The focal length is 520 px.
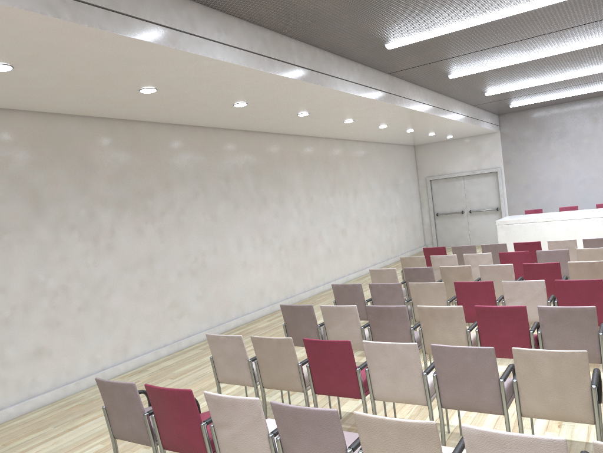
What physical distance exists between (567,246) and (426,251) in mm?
2462

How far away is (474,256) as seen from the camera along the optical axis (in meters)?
8.41

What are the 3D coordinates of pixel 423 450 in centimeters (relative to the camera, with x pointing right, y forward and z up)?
(60, 258, -110)

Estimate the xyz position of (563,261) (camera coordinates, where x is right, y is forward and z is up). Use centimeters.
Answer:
(388, 775, -51)

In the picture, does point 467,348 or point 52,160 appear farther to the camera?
point 52,160

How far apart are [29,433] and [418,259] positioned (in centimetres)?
617

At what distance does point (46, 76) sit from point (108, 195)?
241 centimetres

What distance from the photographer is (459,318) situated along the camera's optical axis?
4904mm

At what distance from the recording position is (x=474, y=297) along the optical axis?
605 centimetres

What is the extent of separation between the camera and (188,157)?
28.0 ft

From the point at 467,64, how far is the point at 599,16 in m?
2.20

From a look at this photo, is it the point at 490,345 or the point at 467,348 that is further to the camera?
the point at 490,345

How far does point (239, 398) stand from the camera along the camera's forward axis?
10.4 ft

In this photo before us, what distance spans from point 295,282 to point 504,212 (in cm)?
843

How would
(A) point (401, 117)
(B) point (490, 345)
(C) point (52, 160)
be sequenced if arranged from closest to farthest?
(B) point (490, 345) < (C) point (52, 160) < (A) point (401, 117)

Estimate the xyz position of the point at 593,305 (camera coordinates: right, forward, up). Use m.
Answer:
(3.03, 5.42, -0.81)

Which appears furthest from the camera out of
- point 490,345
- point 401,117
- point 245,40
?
point 401,117

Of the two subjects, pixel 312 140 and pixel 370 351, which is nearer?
pixel 370 351

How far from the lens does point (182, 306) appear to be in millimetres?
8199

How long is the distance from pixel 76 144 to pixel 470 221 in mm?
13118

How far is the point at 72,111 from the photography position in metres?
6.57

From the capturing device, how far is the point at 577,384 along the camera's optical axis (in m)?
3.33

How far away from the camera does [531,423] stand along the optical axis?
3926mm
